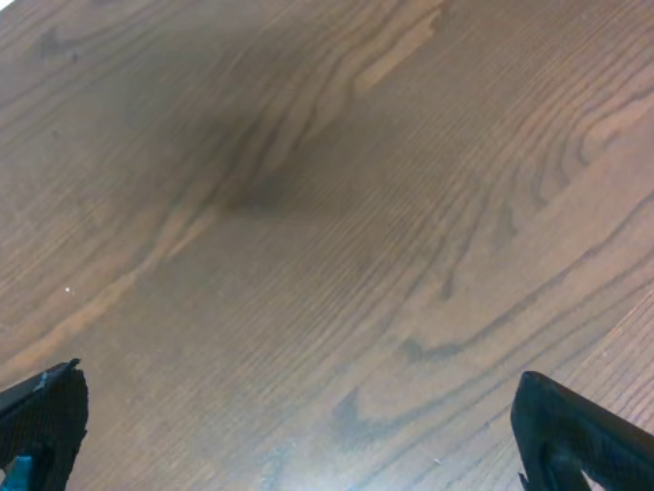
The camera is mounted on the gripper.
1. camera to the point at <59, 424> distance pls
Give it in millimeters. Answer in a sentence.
The camera sees the point at <59, 424> at a depth of 83 mm.
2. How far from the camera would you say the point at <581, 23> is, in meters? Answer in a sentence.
Measured from the camera, the point at <581, 23> is 0.422 m away.
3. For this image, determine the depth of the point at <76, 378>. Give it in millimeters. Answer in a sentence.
The distance between the lens and the point at <76, 378> is 89 mm.
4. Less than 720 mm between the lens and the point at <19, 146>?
yes
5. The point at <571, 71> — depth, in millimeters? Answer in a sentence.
Seen from the camera, the point at <571, 71> lies at a depth of 409 mm.
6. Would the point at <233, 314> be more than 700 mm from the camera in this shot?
no
